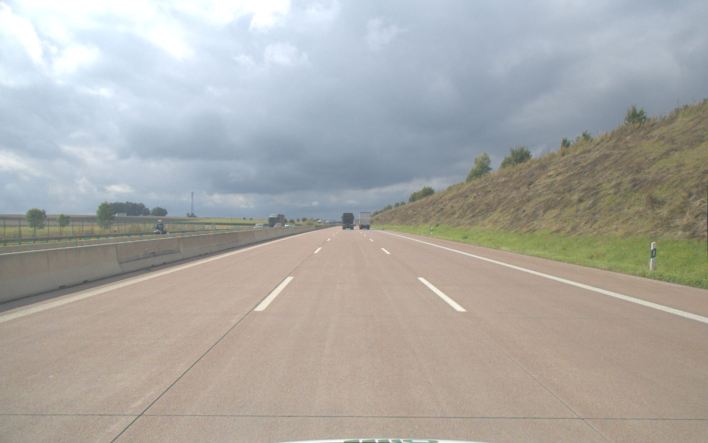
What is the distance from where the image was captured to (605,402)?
5.19 metres

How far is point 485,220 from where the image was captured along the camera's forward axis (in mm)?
64028

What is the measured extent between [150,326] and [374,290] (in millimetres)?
5637

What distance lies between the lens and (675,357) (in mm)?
6949

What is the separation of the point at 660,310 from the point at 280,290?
7.50 metres

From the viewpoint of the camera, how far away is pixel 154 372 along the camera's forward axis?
19.8ft

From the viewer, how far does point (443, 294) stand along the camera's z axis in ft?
41.3

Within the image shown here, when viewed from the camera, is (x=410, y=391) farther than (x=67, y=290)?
No

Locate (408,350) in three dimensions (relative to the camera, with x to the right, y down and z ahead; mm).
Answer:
(576, 1493, 7043)

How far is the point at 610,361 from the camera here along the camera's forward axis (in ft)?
22.0

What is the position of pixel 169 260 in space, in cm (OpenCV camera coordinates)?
(-651, 139, 2037)

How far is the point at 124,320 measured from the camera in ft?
29.4

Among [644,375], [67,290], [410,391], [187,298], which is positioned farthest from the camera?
[67,290]

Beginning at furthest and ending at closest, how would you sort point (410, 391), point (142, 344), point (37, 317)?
point (37, 317) → point (142, 344) → point (410, 391)

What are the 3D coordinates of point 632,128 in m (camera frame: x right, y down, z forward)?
(25.35, -7.93, 55.27)

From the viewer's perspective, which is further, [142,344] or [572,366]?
[142,344]

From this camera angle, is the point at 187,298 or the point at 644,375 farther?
the point at 187,298

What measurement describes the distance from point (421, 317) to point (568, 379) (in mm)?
3895

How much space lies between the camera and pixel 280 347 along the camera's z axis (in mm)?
7158

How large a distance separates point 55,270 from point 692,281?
15260mm

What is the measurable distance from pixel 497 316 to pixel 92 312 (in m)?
6.67

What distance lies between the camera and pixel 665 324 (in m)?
9.19

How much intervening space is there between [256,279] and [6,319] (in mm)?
6998
